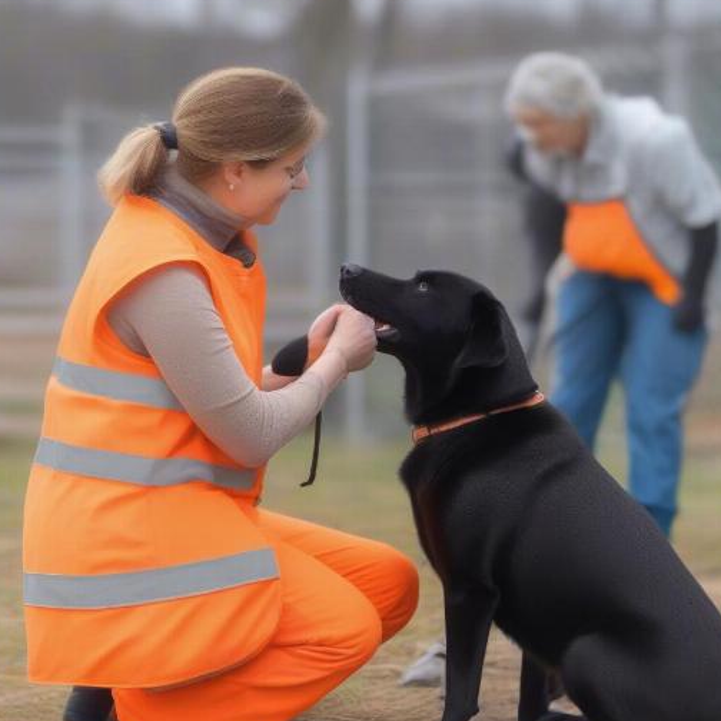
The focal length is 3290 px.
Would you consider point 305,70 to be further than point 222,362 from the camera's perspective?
Yes

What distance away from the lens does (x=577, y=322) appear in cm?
1099

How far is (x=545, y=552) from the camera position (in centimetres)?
671

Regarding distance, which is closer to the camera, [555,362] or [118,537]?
[118,537]

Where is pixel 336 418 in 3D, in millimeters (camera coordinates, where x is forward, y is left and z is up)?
(20437, 146, -359)

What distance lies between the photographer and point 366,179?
19704 mm

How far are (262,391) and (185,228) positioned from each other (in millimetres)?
444

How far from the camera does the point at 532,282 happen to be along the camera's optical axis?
38.0 feet

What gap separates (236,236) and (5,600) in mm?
4152

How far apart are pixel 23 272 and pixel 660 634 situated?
79.0 ft

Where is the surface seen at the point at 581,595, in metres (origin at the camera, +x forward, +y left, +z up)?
(6.64, -0.45, -0.47)

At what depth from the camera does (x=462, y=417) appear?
7.12 meters

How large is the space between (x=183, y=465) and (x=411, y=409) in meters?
0.83

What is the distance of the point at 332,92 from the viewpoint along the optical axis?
69.6 feet

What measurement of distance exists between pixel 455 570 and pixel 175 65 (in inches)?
838

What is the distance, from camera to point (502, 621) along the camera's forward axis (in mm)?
6931

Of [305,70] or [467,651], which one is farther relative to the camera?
[305,70]

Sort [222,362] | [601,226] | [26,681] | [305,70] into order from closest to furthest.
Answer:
[222,362] < [26,681] < [601,226] < [305,70]

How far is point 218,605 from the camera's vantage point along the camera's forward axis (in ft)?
21.7

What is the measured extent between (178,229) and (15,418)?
1616 cm

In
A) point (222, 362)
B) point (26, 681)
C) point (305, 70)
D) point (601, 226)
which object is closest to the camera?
point (222, 362)

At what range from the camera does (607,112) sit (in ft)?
34.4

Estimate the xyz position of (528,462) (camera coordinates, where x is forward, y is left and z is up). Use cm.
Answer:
(691, -35, -21)
